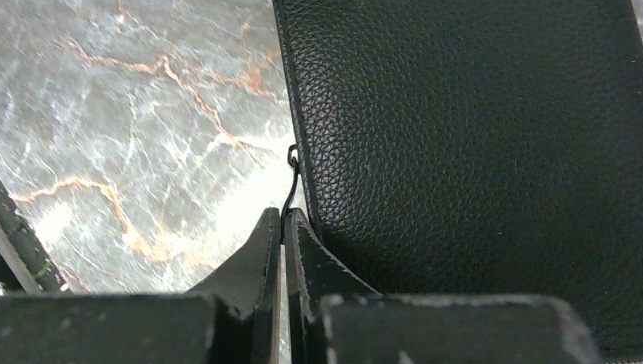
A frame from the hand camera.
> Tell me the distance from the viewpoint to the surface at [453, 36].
5.5 in
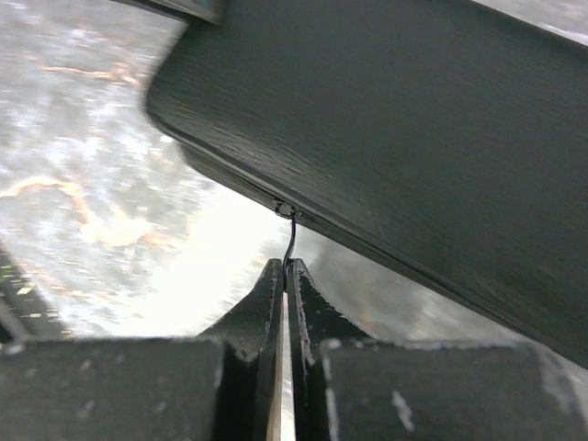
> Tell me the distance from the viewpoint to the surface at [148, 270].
7.4 in
